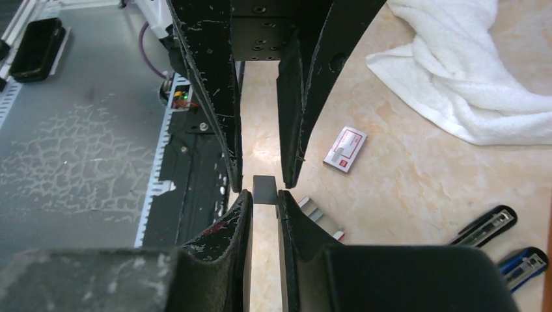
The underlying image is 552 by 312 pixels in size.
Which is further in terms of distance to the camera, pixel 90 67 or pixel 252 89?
pixel 90 67

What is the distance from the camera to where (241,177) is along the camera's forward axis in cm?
15.2

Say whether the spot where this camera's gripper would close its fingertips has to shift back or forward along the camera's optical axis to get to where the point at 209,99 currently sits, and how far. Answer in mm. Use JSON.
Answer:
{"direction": "back", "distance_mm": 30}

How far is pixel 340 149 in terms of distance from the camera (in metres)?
0.420

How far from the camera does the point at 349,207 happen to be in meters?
0.396

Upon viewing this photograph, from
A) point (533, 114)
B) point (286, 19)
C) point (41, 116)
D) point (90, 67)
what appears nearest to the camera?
point (286, 19)

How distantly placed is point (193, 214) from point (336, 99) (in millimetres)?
293

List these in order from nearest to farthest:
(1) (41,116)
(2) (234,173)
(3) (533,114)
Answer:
(2) (234,173) → (3) (533,114) → (1) (41,116)

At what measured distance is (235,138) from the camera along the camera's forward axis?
0.439ft

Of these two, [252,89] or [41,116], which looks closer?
[252,89]

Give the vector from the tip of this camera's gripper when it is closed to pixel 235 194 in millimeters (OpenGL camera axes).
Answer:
(-57, -35, -278)

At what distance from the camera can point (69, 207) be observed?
453mm

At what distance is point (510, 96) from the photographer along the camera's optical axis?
38.6 centimetres

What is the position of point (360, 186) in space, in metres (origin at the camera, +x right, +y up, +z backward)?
(0.122, -0.042, -0.405)

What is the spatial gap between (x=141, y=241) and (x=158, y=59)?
1.164 feet

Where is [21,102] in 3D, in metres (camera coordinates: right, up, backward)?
(-0.520, 0.113, -0.567)

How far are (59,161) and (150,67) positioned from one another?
0.237m

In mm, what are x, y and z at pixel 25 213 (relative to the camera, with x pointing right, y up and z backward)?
(-415, -92, -460)

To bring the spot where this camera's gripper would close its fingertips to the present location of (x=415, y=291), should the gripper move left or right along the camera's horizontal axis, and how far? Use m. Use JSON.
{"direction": "right", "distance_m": 0.019}

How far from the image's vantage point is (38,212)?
457mm

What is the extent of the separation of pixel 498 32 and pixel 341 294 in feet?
2.062

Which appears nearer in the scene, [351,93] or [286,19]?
[286,19]

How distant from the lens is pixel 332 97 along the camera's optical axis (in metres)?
0.472

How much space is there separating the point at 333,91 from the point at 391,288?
47.1 centimetres

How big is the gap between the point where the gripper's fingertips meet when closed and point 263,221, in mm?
266

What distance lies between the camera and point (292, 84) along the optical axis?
0.436ft

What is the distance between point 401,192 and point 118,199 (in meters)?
0.430
